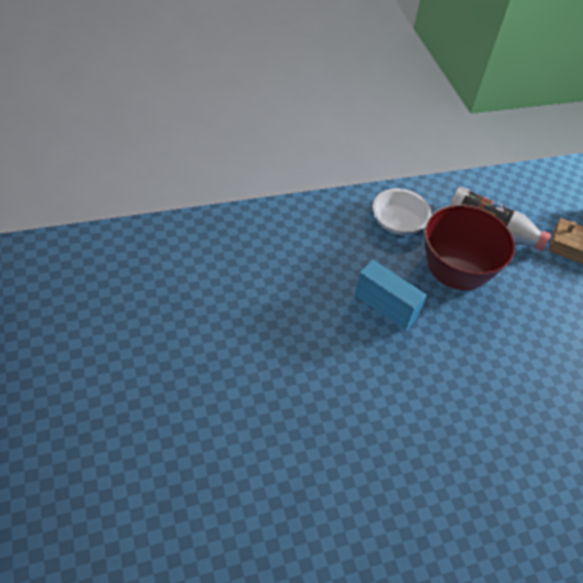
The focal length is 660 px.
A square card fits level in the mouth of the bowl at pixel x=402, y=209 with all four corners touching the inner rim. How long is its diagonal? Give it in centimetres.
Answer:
8.6cm.
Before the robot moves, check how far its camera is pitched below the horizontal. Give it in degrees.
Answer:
53°.
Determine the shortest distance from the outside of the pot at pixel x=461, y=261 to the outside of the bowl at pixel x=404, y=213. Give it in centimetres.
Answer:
1.6cm.
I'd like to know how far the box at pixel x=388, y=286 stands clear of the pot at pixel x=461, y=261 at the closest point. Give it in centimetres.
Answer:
6.1cm.
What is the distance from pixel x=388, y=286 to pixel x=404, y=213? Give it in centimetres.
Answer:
20.4cm.
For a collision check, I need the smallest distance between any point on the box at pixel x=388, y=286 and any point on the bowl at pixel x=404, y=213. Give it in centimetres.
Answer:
9.9cm.
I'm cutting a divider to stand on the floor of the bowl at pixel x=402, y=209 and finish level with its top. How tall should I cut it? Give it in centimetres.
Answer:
2.0cm.
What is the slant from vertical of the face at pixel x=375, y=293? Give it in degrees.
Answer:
1°.
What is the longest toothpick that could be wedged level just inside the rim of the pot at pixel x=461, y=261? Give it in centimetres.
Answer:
13.4cm.
